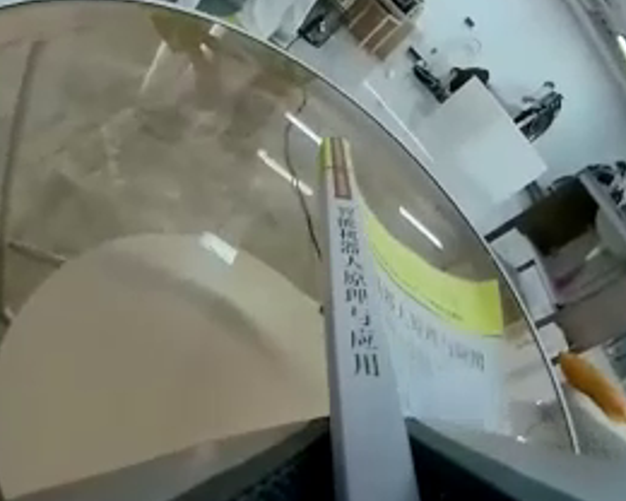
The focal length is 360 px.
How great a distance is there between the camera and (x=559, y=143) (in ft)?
16.028

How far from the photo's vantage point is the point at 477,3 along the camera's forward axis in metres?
4.281

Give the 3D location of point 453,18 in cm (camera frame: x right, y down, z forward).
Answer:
(199.8, -345.5, 450.4)

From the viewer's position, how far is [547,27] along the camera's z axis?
13.578ft

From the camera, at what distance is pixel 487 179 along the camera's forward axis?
10.126 feet

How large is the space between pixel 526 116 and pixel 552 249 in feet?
10.835

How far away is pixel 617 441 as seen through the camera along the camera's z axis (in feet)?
3.250

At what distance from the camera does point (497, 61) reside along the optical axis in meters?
4.663

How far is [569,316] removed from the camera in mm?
1483

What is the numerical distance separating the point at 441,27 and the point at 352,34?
2610mm

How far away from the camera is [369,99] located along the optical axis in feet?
7.050

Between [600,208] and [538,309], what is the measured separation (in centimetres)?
76.5

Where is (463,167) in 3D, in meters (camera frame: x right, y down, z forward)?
(1.338, -0.748, 3.013)

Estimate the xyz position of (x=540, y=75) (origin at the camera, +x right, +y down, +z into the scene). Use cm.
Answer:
(344.2, -271.1, 455.6)

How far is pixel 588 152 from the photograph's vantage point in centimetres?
483.5

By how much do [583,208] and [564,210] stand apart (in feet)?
0.397
